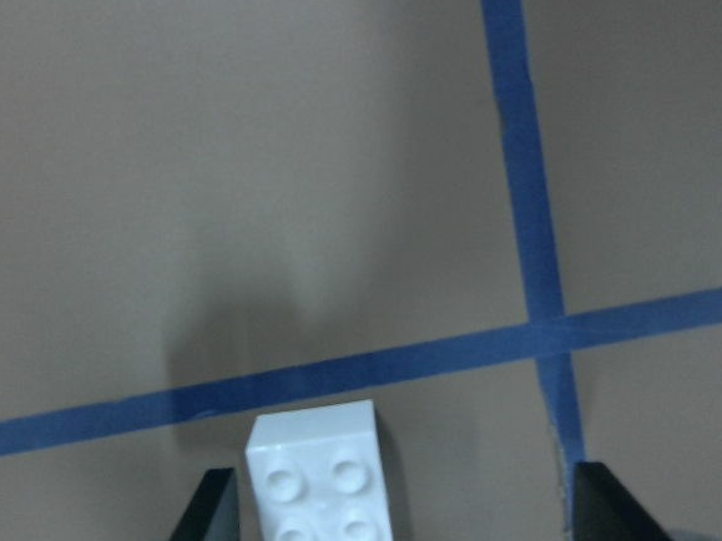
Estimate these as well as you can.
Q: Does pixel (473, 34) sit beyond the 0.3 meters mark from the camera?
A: no
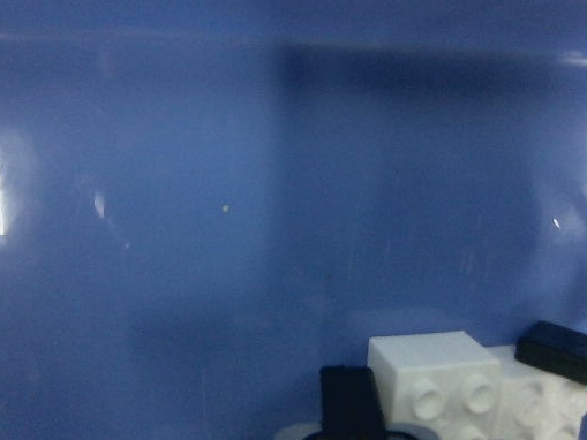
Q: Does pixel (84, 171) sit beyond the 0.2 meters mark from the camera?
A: no
